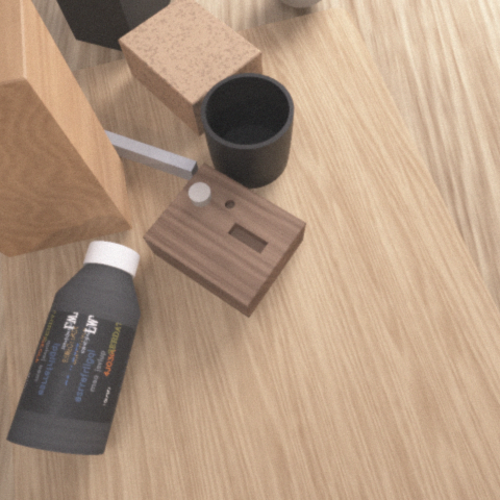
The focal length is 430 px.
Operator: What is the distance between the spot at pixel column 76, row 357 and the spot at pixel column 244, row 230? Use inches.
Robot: 5 inches
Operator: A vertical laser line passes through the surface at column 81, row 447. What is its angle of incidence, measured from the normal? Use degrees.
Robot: 52°
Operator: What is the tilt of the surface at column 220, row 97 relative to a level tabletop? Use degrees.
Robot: 90°
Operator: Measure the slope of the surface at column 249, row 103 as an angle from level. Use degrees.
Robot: 89°
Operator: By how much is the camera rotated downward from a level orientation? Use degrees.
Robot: 68°
